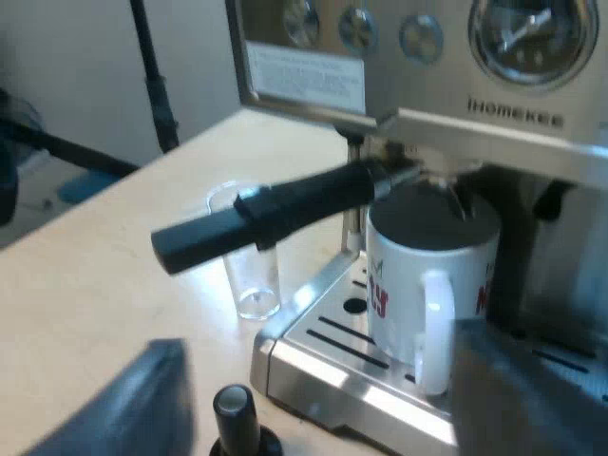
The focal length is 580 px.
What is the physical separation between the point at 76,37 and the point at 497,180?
5.625 ft

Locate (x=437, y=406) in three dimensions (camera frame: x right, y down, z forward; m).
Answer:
(0.076, 0.102, 0.354)

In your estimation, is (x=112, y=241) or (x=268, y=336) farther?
(x=112, y=241)

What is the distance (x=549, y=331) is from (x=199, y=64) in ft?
4.358

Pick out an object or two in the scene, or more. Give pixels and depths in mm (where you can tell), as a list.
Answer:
- clear cylindrical measuring glass (253, 261)
- black knob (237, 410): 345 mm
- steel espresso machine (532, 119): 234 mm
- steel drip tray (323, 349): 397 mm

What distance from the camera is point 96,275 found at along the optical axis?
569mm

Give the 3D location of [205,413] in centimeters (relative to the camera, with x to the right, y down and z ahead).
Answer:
(-7.8, 12.9, 42.8)

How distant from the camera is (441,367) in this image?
31.9cm

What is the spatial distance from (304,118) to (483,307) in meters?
0.167

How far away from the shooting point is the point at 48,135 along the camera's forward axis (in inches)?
83.38

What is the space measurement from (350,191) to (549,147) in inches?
4.06

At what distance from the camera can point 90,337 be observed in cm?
50.0

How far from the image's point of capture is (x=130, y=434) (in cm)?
8.7

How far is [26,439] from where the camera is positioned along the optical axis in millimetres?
420

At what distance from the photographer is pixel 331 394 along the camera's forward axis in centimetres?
38.0

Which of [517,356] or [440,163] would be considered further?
[440,163]

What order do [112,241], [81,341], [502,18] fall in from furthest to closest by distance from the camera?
[112,241], [81,341], [502,18]

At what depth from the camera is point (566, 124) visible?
8.98 inches
